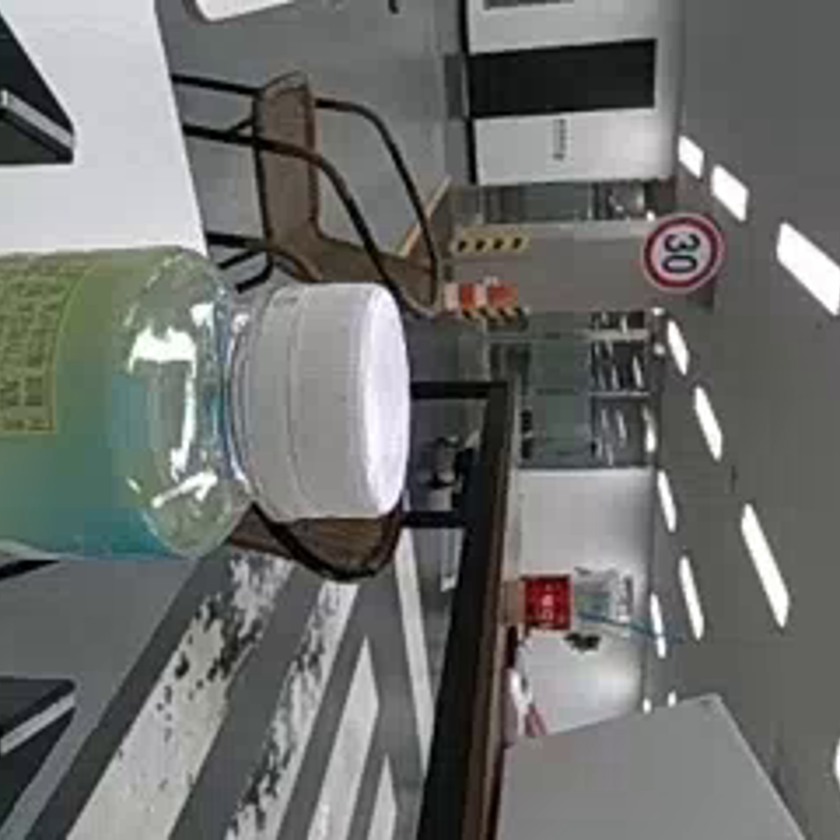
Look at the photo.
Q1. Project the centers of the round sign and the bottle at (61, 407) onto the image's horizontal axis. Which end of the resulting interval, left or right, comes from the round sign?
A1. Right.

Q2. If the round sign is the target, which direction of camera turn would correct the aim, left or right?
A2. Right.

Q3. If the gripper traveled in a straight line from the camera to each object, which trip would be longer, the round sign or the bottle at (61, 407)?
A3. The round sign.

